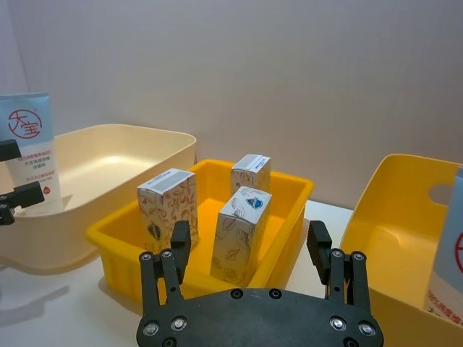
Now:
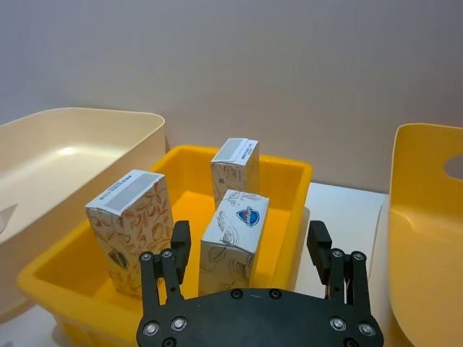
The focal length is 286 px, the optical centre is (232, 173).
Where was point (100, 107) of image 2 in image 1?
[144, 125]
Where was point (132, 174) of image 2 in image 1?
[171, 171]
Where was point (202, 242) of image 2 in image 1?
[219, 214]
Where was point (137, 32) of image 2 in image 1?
[182, 68]
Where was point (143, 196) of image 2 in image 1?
[179, 185]
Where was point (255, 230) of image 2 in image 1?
[258, 212]
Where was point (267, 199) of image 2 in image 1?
[270, 195]
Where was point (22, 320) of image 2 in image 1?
[77, 273]
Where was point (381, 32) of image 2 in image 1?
[376, 80]
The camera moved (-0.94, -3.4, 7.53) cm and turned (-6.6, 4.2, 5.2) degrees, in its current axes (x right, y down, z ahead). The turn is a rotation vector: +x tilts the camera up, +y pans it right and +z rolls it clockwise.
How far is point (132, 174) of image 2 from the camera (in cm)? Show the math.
In image 1: (171, 171)
Lens distortion: small
With the camera's turn undone = (171, 171) rotated by (6.6, -4.2, -5.2) degrees = (147, 144)
Parallax in y = 144 - 174 = -30 px
Pixels from centre = 144 - 173 = -29 px
Depth = (focal length × move down - pixels from centre × move ahead) / parallax = (286 × (-3.4) - (-29) × 7.53) / (-30) = (-972.4 - (-218.37)) / (-30) = -754.03 / (-30) = 25.1 cm
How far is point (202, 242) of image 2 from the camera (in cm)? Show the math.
In image 1: (219, 214)
Lens distortion: small
With the camera's turn undone = (219, 214) rotated by (6.6, -4.2, -5.2) degrees = (200, 183)
Parallax in y = 183 - 242 = -59 px
Pixels from centre = 183 - 173 = 10 px
Depth = (focal length × move down - pixels from centre × move ahead) / parallax = (286 × (-3.4) - 10 × 7.53) / (-59) = (-972.4 - 75.3) / (-59) = -1047.7 / (-59) = 17.8 cm
